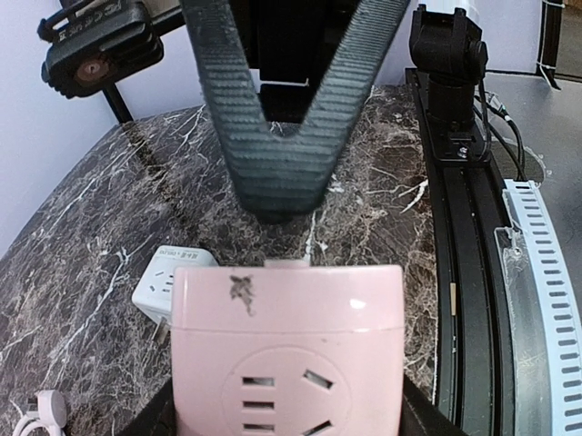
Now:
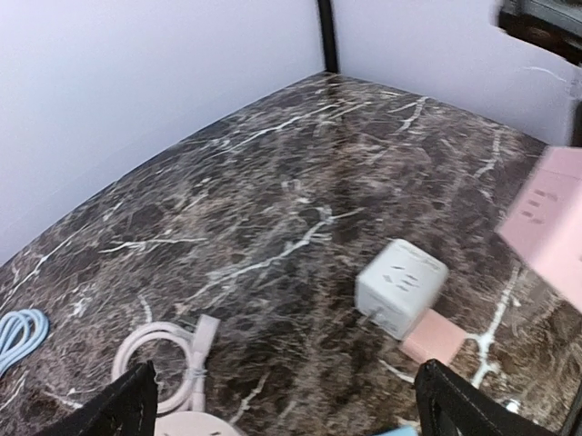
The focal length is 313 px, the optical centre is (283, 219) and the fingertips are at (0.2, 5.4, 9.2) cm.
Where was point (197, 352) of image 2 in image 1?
[50, 426]
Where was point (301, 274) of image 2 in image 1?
[113, 320]
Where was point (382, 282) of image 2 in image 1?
[150, 294]
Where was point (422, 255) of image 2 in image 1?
[180, 251]
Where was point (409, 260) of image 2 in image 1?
[169, 261]
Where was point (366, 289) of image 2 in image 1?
[141, 306]
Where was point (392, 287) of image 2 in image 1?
[159, 294]
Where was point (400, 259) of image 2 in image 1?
[161, 264]
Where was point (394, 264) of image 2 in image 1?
[156, 272]
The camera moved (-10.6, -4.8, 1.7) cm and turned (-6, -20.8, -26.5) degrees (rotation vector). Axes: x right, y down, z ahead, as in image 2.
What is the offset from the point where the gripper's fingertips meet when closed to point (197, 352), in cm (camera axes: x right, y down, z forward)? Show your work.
Same point in image 1: (50, 426)
Lens distortion: too large to triangulate
Depth ≈ 24.2 cm
Right of the camera ≈ -7.2 cm
Down from the camera ≈ 11.3 cm
Offset = (right, down, depth) − fingertips = (-7.2, 11.3, 24.2) − (0.2, 5.4, 9.2) = (-7.4, 5.9, 15.0) cm
Would the fingertips close on that exact spot? no
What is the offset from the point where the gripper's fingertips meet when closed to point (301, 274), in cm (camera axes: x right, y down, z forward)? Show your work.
Same point in image 1: (113, 320)
Lens distortion: too large to triangulate
Depth ≈ 31.7 cm
Right of the camera ≈ 1.9 cm
Down from the camera ≈ 5.7 cm
Offset = (right, down, depth) − fingertips = (1.9, 5.7, 31.7) − (0.2, 5.4, 9.2) = (1.7, 0.3, 22.5) cm
Would the fingertips close on that exact spot? no
